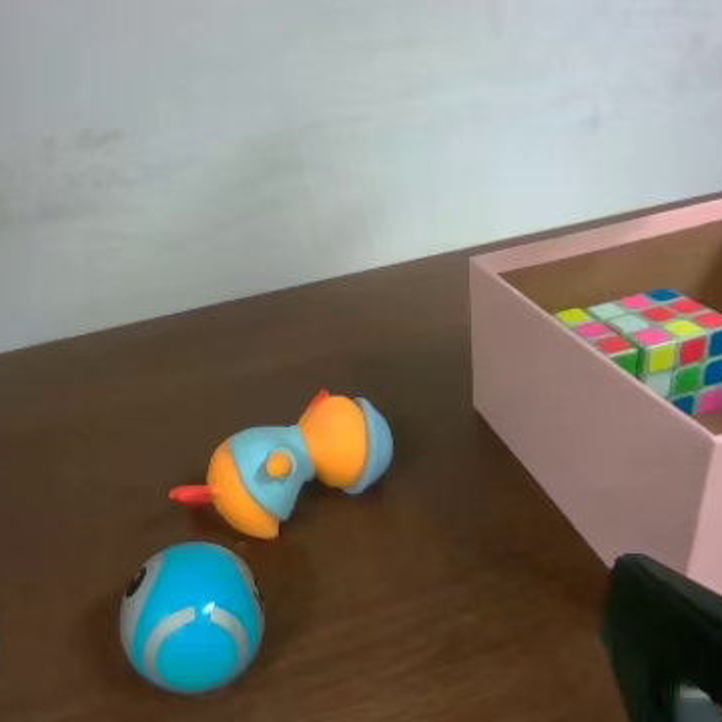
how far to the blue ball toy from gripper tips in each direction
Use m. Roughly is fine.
For the jaws to reach the blue ball toy, they need to travel 0.04 metres left, 0.12 metres down and 0.11 metres forward.

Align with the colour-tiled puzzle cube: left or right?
Relative to the end effector, the colour-tiled puzzle cube falls on the right.

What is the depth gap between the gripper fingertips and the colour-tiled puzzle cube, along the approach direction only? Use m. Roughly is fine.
The approach depth from the fingertips to the colour-tiled puzzle cube is about 0.26 metres.

